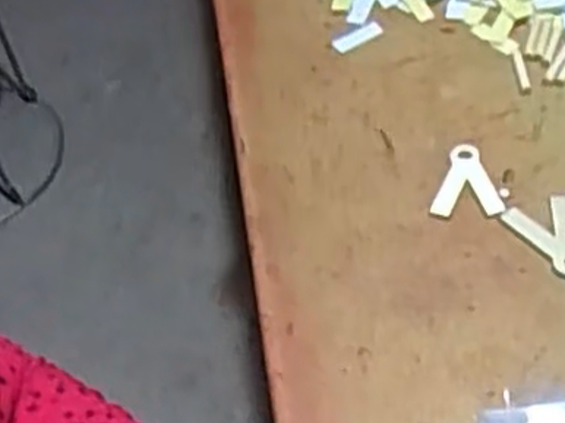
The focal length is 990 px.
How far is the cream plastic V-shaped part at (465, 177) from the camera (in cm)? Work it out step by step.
Opposite edges: (429, 208), (506, 208)
Physical size ≈ 3.5 cm
Size in the image = 506 − 429 = 77 px
Distance = focal length × physical size ÷ size in the image = 990 × 3.5 ÷ 77 = 45.0 cm
